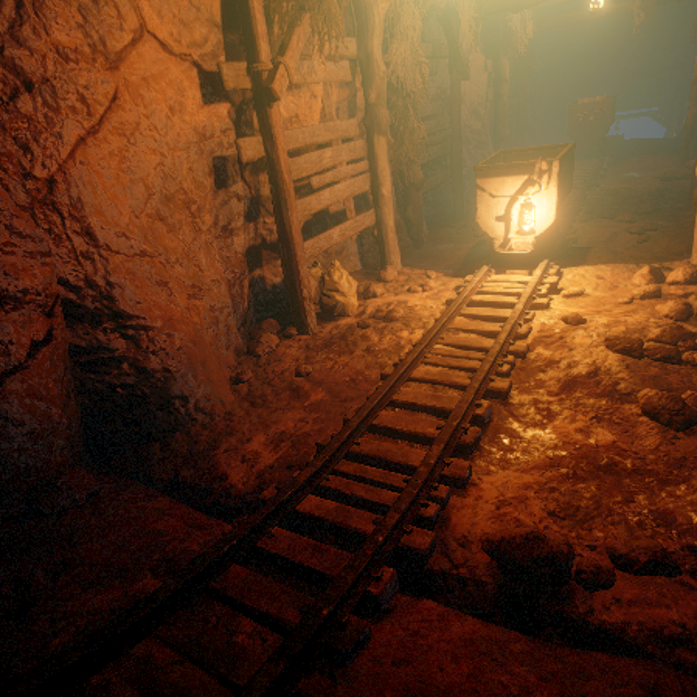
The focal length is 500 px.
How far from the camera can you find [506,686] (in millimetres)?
2095

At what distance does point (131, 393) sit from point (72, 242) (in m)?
1.36

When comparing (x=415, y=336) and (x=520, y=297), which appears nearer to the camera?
(x=415, y=336)

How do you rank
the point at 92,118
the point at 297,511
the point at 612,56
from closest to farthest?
the point at 297,511, the point at 92,118, the point at 612,56

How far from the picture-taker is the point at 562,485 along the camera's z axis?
11.0 ft

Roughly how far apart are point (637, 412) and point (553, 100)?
21706 mm

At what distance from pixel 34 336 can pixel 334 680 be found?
10.1ft

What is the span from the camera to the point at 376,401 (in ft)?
13.9

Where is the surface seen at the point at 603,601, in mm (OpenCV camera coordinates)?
(1276, 1281, 2624)

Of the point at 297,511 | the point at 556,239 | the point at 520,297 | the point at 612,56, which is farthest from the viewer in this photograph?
the point at 612,56

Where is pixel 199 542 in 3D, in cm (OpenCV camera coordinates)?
(-94, 121, 303)

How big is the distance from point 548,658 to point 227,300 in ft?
15.2

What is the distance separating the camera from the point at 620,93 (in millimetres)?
23601

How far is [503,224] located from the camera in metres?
6.85

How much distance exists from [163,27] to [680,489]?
5.45 m

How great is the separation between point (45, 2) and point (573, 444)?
16.6ft

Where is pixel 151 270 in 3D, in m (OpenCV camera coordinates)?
(-1.84, -0.72, 4.47)

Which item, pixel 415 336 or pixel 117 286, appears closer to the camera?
pixel 117 286

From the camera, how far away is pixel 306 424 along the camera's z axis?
4412 mm

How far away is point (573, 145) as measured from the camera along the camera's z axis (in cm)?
722

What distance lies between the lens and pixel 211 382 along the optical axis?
4751mm

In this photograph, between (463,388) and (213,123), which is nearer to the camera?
(463,388)

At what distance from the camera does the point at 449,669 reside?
7.01ft
